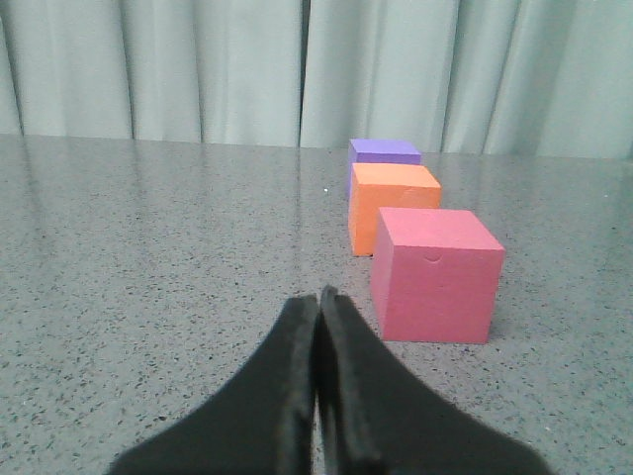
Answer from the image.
| 3D distance between the point at [498, 148] and the point at [383, 427] | 73 centimeters |
| the point at [394, 42] z-depth | 66 centimeters |
| viewer distance to the pink-red block located at [435, 274] | 26 centimeters |
| real distance the pink-red block located at [435, 274] to the point at [428, 441] | 21 centimeters |
| the point at [383, 427] camera depth | 7 centimeters |
| Distance (the point at [509, 431], the point at [484, 315]) | 7 centimeters |
| estimated depth of the point at [498, 148] | 73 centimeters |
